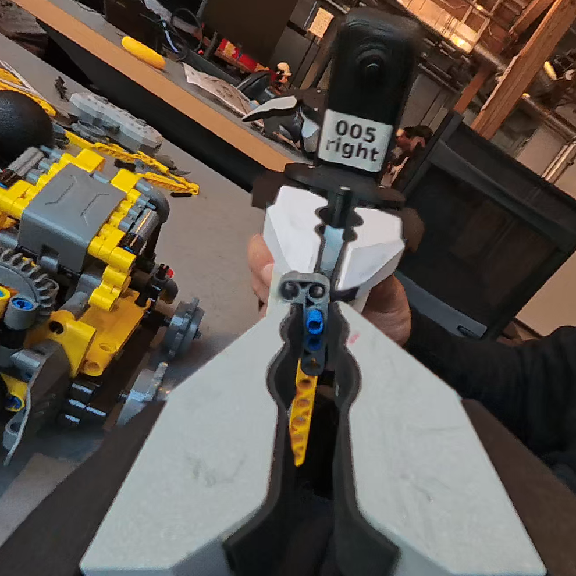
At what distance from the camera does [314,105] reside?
2.809ft

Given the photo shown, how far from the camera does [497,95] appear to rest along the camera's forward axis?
3.727 meters

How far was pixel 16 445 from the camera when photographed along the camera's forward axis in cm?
14.6

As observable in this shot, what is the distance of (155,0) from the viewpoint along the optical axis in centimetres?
144.1

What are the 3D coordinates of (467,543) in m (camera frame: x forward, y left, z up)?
(0.062, -0.026, -0.037)

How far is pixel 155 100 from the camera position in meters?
0.840

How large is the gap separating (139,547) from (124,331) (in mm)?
161

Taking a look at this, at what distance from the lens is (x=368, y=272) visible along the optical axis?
18.3 cm

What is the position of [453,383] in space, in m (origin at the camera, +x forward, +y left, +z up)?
(0.372, -0.139, -0.083)

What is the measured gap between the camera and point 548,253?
112.9cm

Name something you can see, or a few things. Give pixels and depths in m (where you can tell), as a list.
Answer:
- black ball [12,125]: 0.381 m
- yellow beam [301,412]
- blue pin [315,324]: 0.139 m
- grey connector [305,288]: 0.144 m

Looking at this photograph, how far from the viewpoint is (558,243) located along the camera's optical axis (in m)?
1.093
